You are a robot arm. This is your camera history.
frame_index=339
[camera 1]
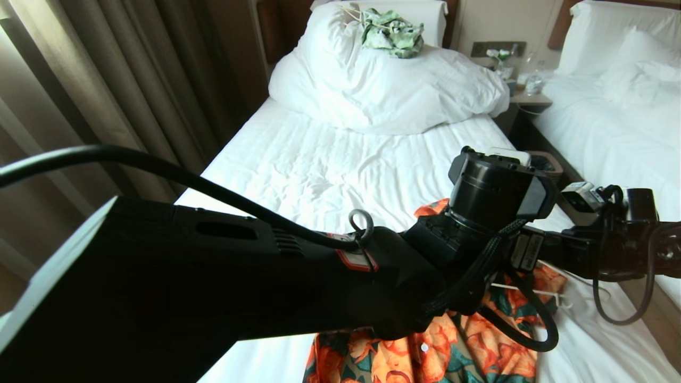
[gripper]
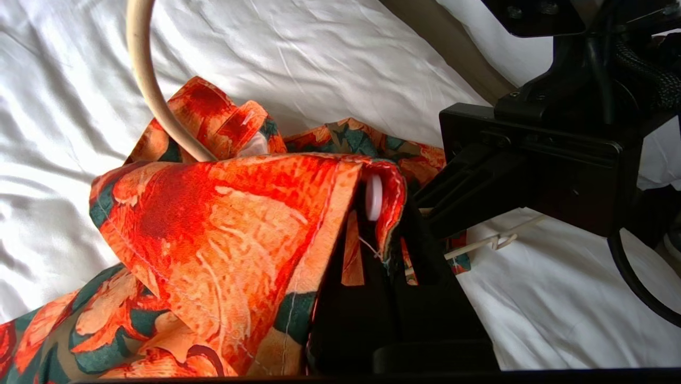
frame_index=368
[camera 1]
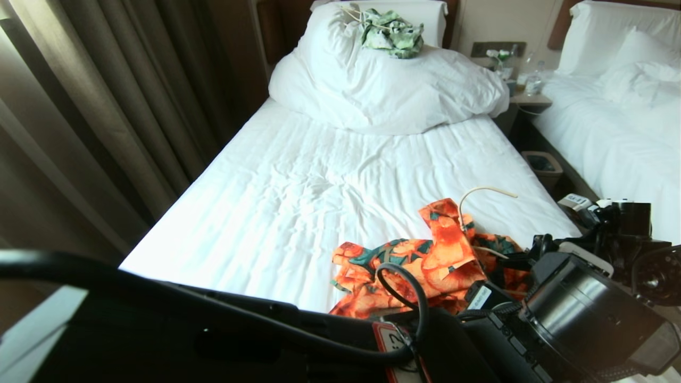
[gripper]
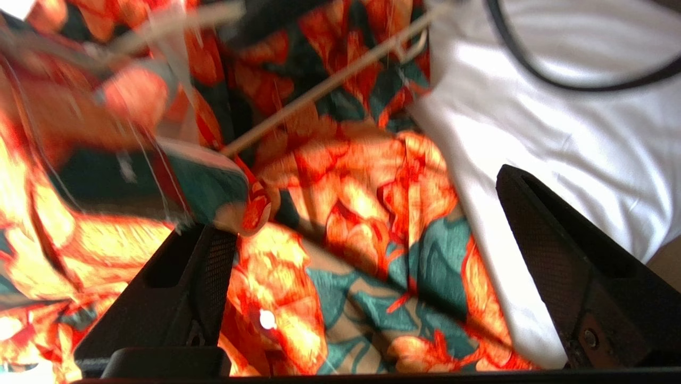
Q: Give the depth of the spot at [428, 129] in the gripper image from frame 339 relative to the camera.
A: I'd estimate 462 mm.
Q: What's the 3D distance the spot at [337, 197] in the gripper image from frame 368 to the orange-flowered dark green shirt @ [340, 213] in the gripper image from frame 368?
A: It's about 14 mm.
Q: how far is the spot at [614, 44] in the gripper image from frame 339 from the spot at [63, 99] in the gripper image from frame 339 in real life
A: It's about 530 mm.
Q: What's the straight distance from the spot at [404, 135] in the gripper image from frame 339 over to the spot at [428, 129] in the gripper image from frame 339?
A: Looks like 38 mm.
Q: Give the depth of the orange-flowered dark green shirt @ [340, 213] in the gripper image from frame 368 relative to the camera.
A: That's 294 mm.
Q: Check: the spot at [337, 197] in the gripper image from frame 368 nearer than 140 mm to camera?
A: No
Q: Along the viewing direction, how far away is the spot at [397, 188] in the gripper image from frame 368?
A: 295 mm or so.
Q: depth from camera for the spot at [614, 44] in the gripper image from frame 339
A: Maybe 158 mm.
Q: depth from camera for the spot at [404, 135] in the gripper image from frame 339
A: About 451 mm.
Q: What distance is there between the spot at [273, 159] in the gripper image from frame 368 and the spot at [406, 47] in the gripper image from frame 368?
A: 158 mm
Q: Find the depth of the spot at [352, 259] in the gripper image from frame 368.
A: 283 mm.
